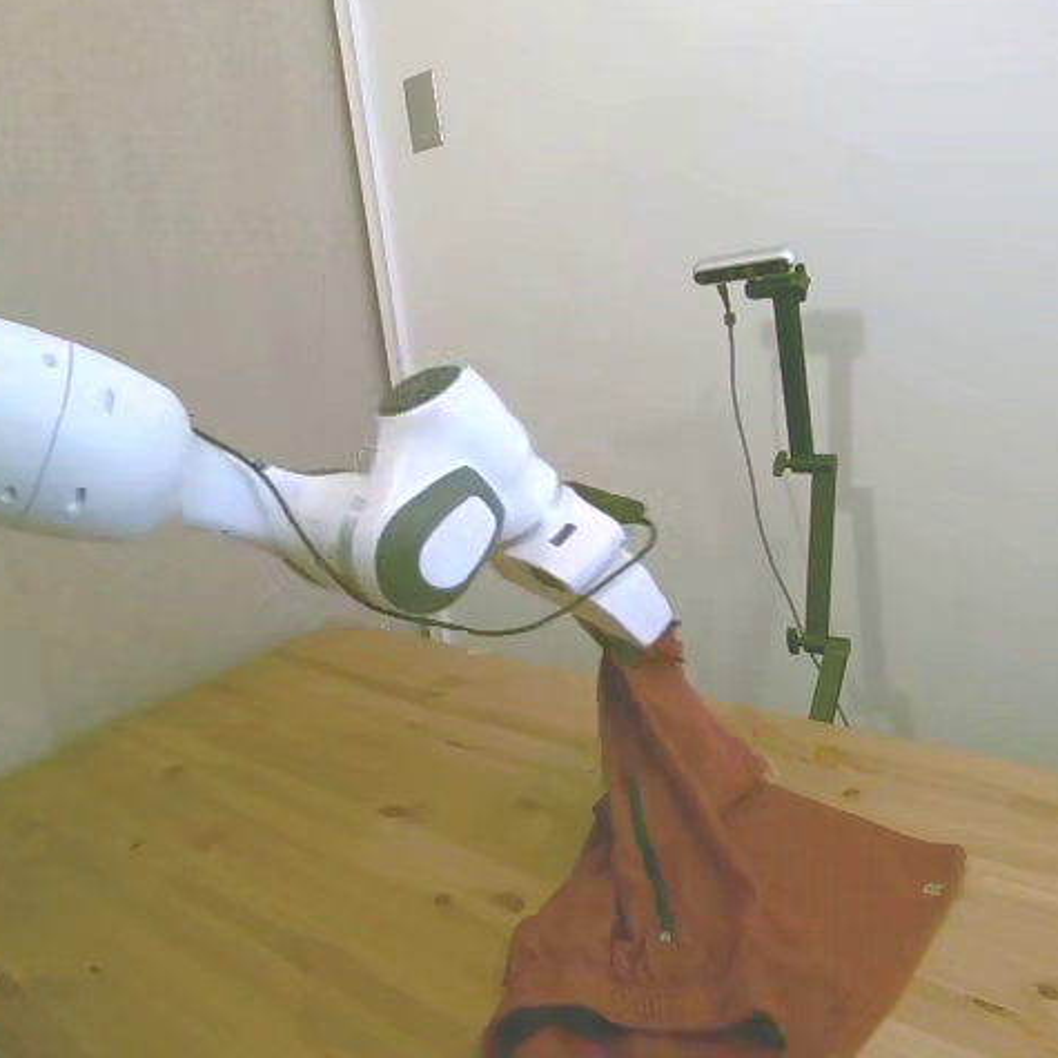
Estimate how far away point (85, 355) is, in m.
0.47
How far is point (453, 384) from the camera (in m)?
0.62
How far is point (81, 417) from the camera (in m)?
0.45
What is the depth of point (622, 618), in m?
0.66
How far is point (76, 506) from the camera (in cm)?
46.8
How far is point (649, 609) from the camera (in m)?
0.67
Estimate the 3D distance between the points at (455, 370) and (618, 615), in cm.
21.6
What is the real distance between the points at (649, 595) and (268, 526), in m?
0.29
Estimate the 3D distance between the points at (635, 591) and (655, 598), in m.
0.02
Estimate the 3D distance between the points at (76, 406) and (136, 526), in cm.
7.8
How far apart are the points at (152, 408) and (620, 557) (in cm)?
35.0
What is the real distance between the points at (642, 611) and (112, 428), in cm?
39.4
